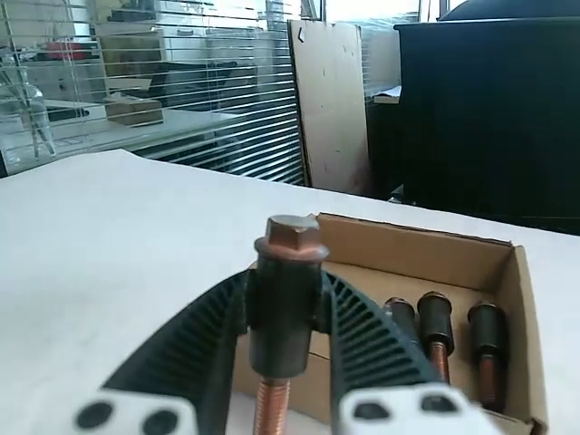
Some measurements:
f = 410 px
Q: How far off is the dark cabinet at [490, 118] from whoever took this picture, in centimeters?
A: Its depth is about 65.9 centimeters.
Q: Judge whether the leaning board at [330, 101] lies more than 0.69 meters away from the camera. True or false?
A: True.
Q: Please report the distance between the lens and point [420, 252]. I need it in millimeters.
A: 299 millimeters.
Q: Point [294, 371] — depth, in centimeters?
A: It's roughly 12.3 centimeters from the lens.
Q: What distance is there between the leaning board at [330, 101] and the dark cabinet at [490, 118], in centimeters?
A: 57.5 centimeters or so.
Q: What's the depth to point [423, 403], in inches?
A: About 3.0 inches from the camera.
